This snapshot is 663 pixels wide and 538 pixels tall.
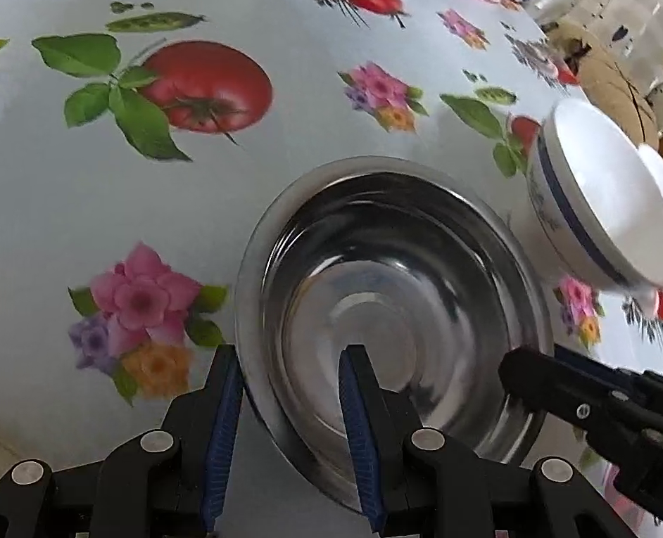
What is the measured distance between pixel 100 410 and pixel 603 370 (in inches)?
7.38

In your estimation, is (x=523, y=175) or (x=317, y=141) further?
(x=523, y=175)

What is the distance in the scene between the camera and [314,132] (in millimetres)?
206

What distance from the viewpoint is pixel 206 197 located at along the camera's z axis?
0.169 metres

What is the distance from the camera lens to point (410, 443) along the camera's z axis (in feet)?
0.259

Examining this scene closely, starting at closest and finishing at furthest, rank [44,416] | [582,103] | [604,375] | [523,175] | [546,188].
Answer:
[44,416] → [604,375] → [546,188] → [582,103] → [523,175]

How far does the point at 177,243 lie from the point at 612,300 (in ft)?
0.929

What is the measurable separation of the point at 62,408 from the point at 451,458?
0.120 meters

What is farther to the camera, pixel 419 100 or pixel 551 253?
pixel 419 100

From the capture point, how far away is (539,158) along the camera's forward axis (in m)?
0.183

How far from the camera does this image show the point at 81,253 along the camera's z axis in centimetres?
14.0

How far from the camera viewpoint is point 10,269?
0.126m

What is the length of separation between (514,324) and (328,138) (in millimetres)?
123

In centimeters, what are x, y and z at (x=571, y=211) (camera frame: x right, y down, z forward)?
(10.5, -2.3, 16.6)

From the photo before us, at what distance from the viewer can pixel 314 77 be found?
223 millimetres

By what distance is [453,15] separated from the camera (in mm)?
336

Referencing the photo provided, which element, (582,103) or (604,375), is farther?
(582,103)

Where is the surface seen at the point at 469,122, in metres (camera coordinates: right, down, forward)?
(0.093, -0.096, 0.265)

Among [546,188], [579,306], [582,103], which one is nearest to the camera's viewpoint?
[546,188]

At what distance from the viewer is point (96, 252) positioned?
143mm

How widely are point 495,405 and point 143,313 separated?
13.6 cm

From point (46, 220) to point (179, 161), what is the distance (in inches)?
2.42

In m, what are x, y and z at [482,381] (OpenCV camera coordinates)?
(0.061, 0.045, 0.163)
